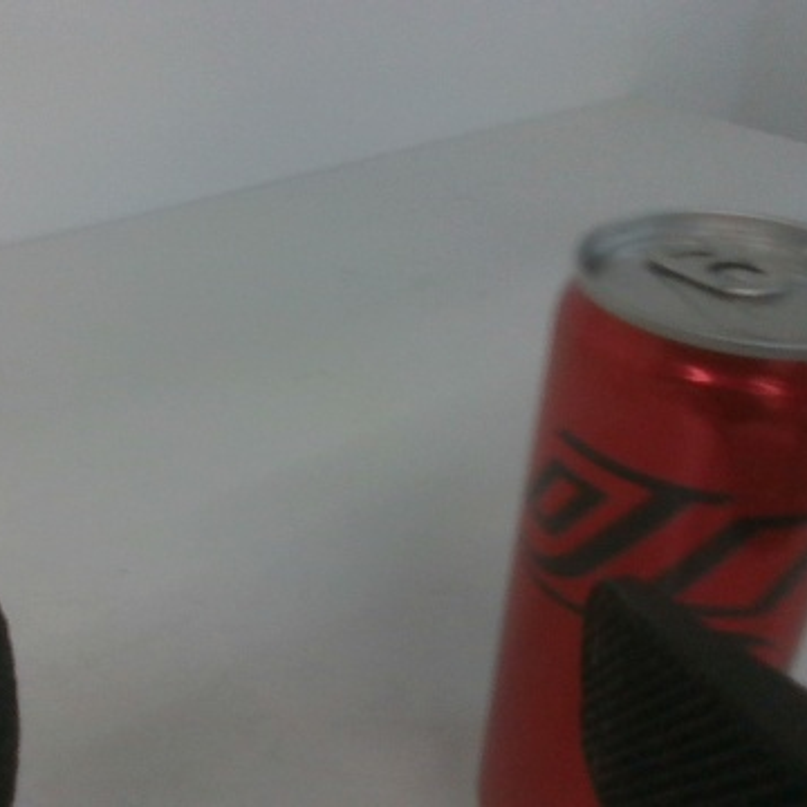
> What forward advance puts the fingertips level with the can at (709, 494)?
4.8 cm
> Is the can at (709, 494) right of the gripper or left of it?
right
